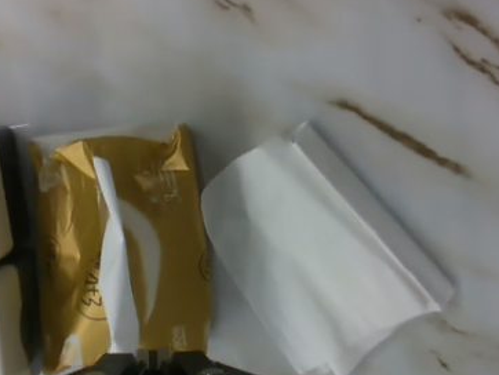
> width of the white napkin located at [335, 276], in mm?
Looks like 93 millimetres.
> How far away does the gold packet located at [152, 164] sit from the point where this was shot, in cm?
It's roughly 32.6 centimetres from the lens.
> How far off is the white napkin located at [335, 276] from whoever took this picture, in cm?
36.1 centimetres or so.
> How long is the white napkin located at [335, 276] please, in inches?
It's 5.3 inches long.
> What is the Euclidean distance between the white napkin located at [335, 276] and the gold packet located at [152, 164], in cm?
Somewhere around 12.8 centimetres.
